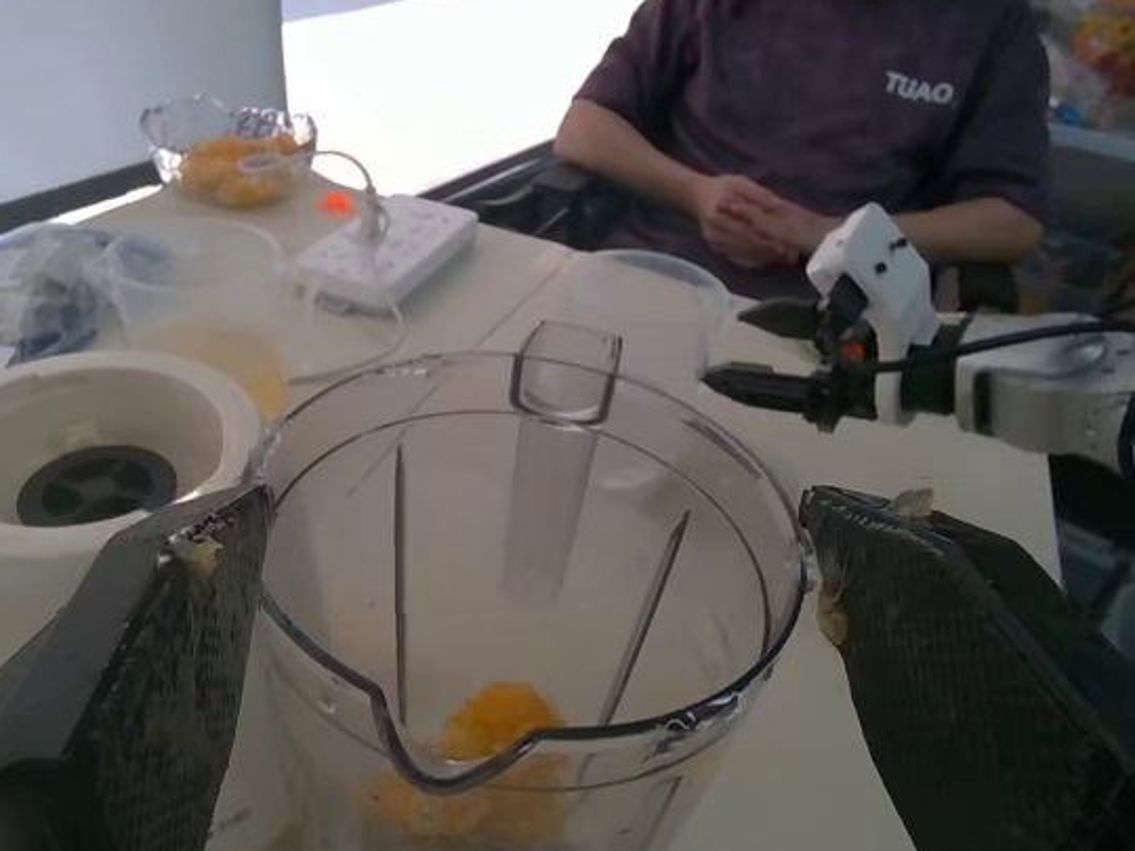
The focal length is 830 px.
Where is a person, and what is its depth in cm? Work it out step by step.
Pixel: (799, 110)
Edge pixels: (564, 119), (1047, 119)
Span in pixels = 1047 - 564 = 483 px
True span ≈ 57.8 cm
Distance from the camera = focal length × true span / span in pixels = 830 × 57.8 / 483 = 99.3 cm
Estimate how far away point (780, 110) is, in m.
1.001
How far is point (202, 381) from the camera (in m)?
0.276
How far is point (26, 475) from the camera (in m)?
0.259
